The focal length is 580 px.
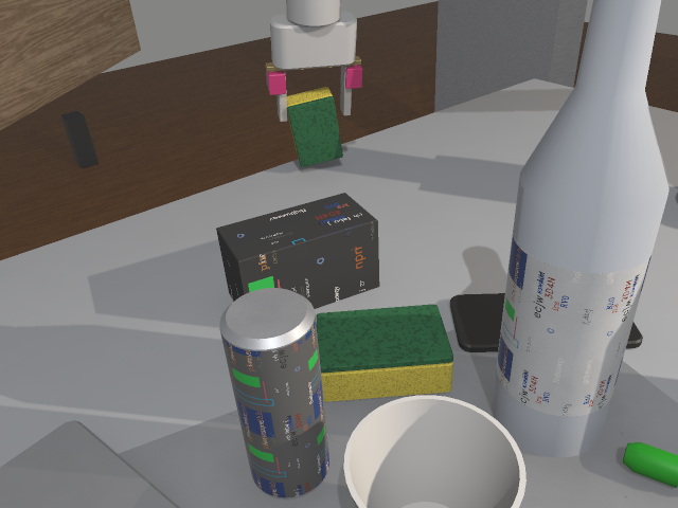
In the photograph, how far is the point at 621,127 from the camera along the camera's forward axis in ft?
0.92

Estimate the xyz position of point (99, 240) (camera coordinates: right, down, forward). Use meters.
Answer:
(-0.275, -0.015, 0.669)

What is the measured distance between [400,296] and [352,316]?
9.4 cm

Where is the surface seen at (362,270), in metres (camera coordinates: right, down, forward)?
(0.022, 0.015, 0.542)

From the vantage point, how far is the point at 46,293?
23.05 inches

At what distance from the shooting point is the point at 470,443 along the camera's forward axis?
0.33 metres

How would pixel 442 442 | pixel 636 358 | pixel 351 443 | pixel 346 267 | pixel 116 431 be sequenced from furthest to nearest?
pixel 346 267 > pixel 636 358 > pixel 116 431 > pixel 442 442 > pixel 351 443

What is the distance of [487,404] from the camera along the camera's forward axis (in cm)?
43.1

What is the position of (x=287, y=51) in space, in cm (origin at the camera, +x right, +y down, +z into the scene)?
(-5.9, -23.1, 66.5)

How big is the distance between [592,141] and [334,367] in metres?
0.23

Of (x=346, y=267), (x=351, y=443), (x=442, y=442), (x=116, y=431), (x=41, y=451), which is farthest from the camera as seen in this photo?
(x=346, y=267)

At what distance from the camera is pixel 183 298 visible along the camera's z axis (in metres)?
0.56

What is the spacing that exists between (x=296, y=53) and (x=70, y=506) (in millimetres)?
507

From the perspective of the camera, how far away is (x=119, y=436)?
0.43 m

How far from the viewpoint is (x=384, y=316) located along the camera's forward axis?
46.5 cm

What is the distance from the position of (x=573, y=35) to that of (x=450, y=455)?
1943mm

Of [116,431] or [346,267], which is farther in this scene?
[346,267]

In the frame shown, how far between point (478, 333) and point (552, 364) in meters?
0.14

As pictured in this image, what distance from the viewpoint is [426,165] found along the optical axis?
0.79 metres

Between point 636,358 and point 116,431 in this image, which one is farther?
point 636,358

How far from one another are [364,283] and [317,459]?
21.6cm

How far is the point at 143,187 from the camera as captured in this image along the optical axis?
2642 millimetres
